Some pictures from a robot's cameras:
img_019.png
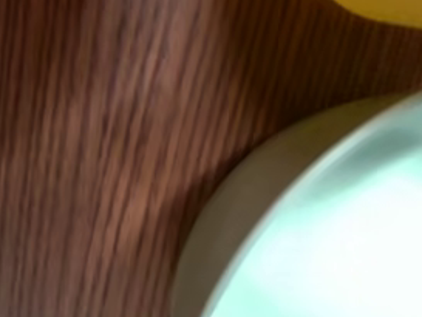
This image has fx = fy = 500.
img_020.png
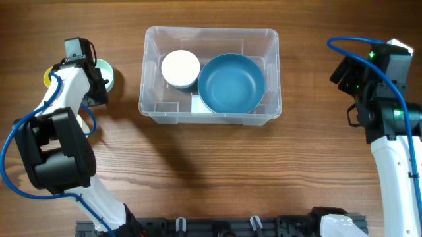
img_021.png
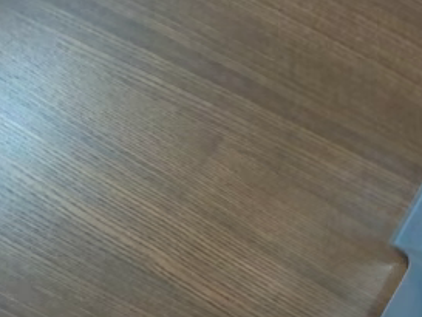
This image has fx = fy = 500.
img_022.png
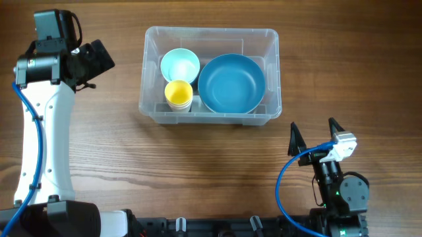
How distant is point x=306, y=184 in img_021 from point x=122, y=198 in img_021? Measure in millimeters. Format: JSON {"answer_mm": 126}
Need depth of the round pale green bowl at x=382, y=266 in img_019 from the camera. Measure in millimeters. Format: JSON {"answer_mm": 133}
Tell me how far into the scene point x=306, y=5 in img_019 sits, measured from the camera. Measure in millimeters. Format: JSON {"answer_mm": 122}
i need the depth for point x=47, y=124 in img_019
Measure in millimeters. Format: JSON {"answer_mm": 107}
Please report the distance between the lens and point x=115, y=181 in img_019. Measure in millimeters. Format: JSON {"answer_mm": 114}
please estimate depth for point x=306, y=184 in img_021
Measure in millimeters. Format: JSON {"answer_mm": 348}
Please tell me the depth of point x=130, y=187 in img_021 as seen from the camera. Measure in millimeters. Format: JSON {"answer_mm": 333}
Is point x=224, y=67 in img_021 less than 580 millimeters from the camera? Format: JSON {"answer": true}
